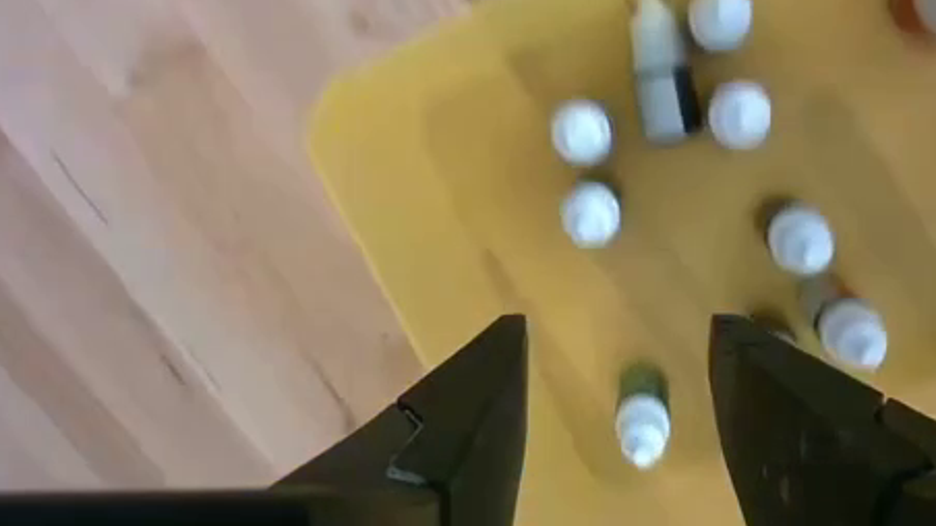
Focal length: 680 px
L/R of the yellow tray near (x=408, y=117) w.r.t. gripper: Left
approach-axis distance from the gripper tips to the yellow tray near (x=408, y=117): 14.3 centimeters
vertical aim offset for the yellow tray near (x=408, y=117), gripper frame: Up 1.1 centimeters
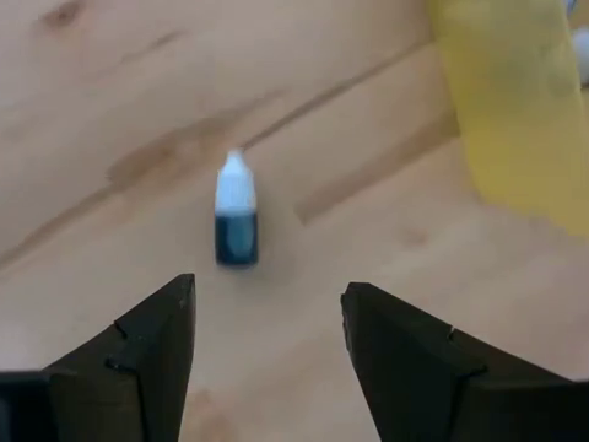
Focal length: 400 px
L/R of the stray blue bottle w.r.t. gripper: Left
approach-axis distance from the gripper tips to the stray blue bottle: 5.8 centimeters
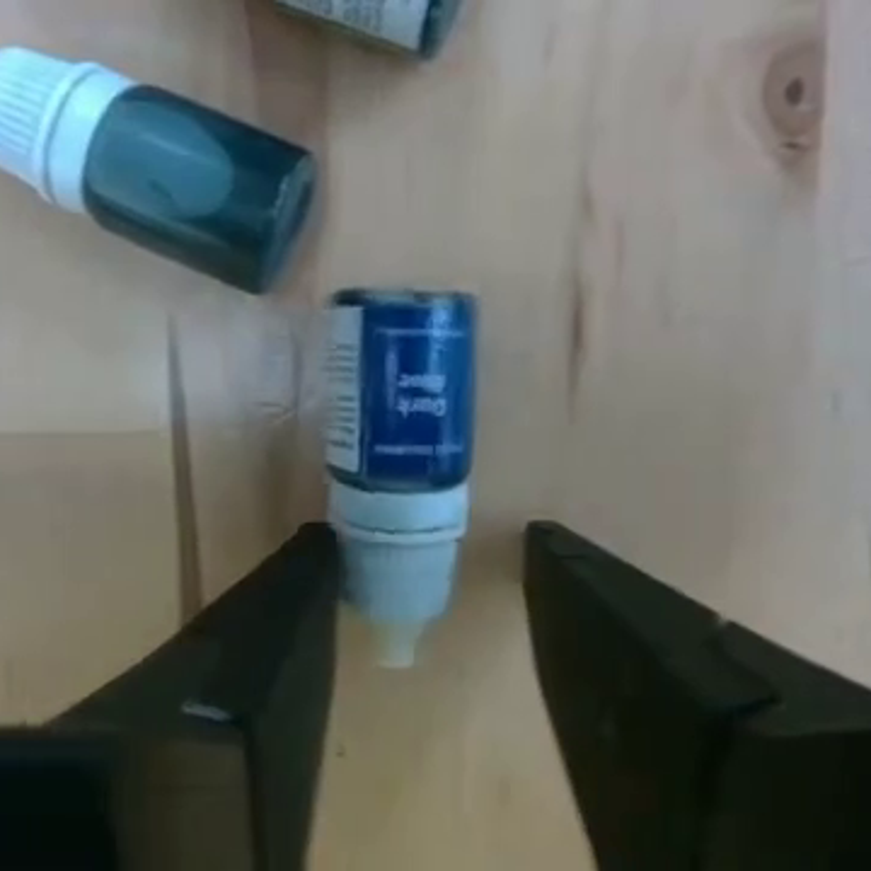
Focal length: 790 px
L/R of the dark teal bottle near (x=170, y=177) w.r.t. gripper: Left
